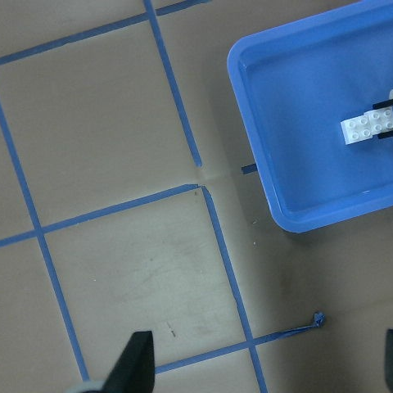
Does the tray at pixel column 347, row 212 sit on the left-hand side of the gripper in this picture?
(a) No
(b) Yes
(a)
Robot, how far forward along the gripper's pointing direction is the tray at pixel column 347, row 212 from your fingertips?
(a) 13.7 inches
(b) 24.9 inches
(a)
